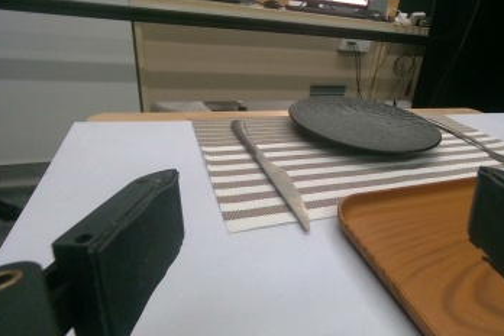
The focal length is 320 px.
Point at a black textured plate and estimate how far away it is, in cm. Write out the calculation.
Position in the image: (368, 125)
Edge pixels: (291, 108), (439, 141)
Size in pixels = √((439 - 291)² + (141 - 108)²) = 152 px
Real size ≈ 20.1 cm
Depth = focal length · real size / size in pixels = 320 · 20.1 / 152 = 42.3 cm
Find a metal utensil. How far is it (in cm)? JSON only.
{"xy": [278, 177], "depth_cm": 30.4}
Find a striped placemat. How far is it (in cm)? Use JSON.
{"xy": [333, 173], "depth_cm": 33.3}
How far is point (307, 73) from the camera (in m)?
1.577
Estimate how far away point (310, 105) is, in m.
0.479
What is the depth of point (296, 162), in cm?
34.4
